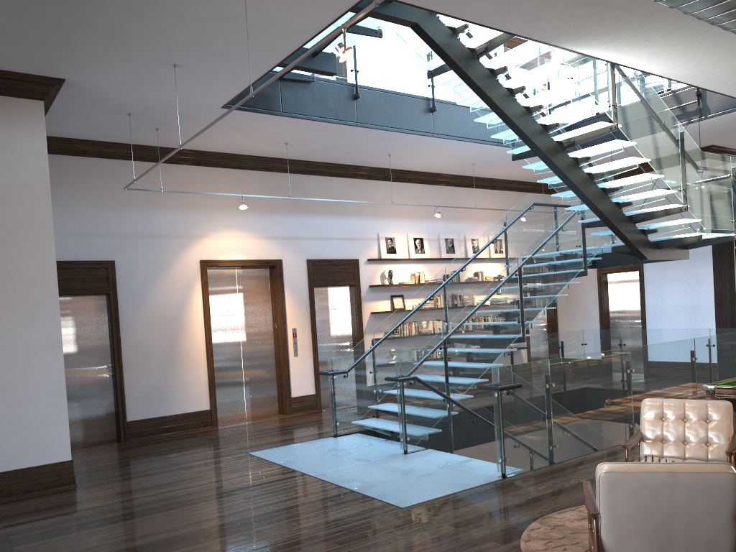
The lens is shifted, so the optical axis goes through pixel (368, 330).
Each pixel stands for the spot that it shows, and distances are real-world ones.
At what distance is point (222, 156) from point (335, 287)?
3.10 m

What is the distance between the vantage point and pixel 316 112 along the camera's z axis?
8.82m

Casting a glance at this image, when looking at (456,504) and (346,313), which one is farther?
(346,313)

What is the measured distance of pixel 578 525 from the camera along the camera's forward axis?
190 inches

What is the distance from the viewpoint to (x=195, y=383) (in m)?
10.1

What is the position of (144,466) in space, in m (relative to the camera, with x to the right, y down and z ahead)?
(-2.74, 1.66, 7.79)

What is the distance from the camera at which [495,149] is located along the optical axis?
11.2 m

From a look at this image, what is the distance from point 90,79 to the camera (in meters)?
6.86

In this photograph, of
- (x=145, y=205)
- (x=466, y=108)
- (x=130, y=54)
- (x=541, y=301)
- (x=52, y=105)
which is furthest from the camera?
(x=466, y=108)

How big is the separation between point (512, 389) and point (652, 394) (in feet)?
8.19

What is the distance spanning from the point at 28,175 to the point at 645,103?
23.7 ft

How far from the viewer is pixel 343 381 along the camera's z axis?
29.3 ft

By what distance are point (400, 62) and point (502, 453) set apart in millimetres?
6311

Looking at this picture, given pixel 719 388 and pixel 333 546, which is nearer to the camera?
pixel 333 546

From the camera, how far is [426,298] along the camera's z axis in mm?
9697

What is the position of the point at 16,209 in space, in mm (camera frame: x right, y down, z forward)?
(-3702, -1273, 6707)

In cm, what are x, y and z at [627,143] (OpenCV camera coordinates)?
(313, -226, 771)

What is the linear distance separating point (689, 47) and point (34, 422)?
8.19 metres

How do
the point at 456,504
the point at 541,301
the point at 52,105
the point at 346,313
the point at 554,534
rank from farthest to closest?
the point at 346,313, the point at 541,301, the point at 52,105, the point at 456,504, the point at 554,534

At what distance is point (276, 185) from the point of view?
432 inches

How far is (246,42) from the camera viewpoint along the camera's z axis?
619 centimetres

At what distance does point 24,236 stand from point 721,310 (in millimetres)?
11676

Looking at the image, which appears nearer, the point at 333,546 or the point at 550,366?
the point at 333,546
